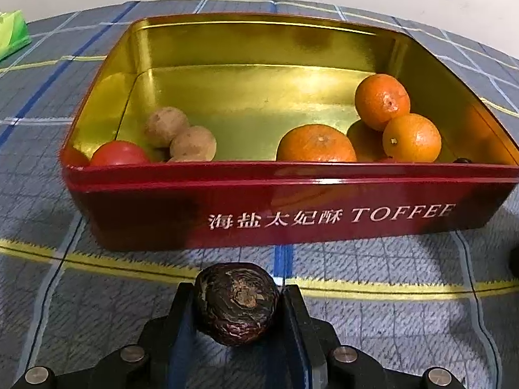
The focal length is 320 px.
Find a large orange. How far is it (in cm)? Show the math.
Location: (309, 141)
Endpoints: (279, 142), (351, 142)
Span in the image = 351 - 279 = 72 px
Real span ≈ 3.6 cm
Depth = focal length * real span / span in the image = 320 * 3.6 / 72 = 16.0 cm
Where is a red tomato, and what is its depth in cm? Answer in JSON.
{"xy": [114, 151], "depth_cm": 14.0}
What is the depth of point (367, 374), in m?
0.068
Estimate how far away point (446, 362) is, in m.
0.109
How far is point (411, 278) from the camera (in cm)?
13.7
